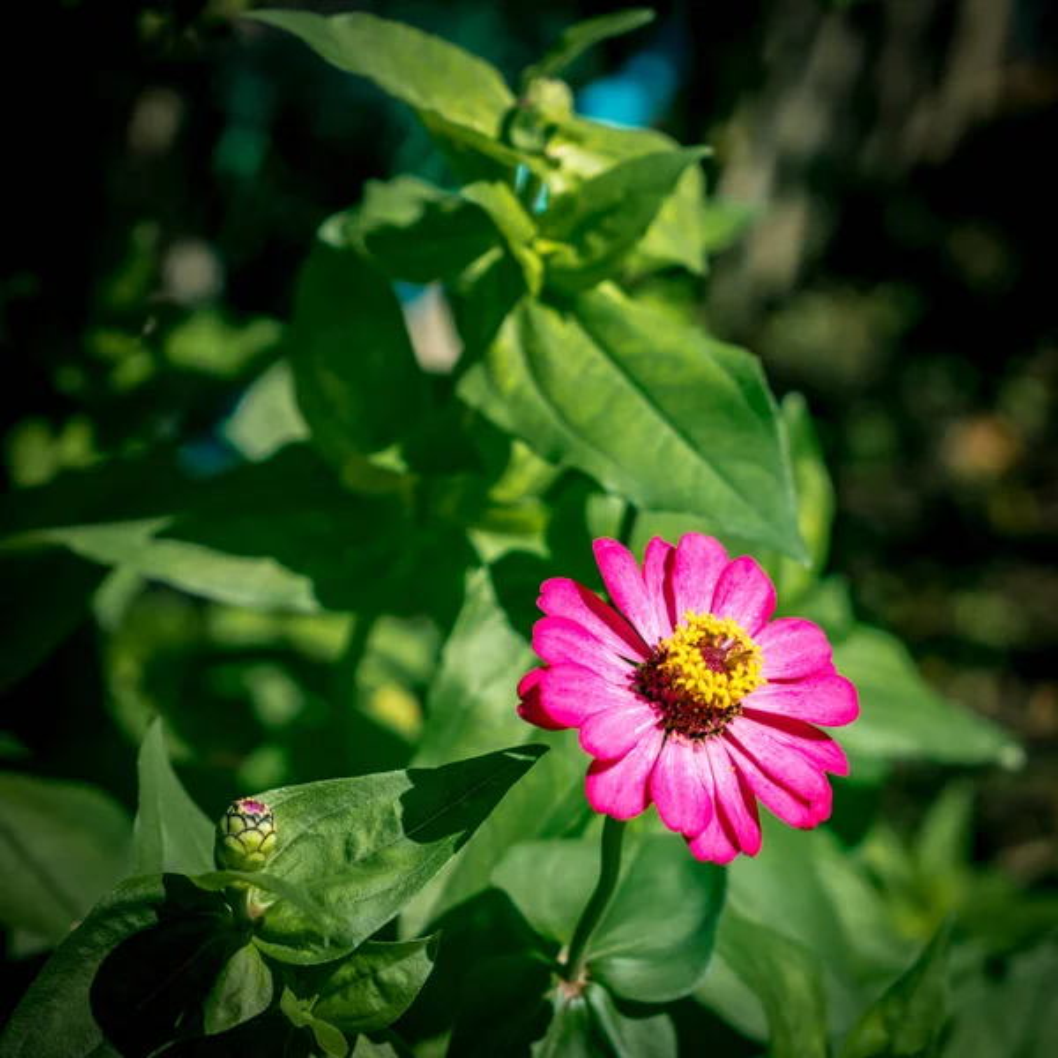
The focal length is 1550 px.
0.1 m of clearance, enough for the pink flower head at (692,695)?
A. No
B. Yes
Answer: B. Yes
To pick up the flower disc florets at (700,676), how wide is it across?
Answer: 0.018 m
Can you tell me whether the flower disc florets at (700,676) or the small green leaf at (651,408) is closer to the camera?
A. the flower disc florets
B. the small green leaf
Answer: A. the flower disc florets
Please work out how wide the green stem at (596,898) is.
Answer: 0.003 m
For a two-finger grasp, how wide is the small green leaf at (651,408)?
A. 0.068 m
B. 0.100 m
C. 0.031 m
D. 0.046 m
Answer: C. 0.031 m
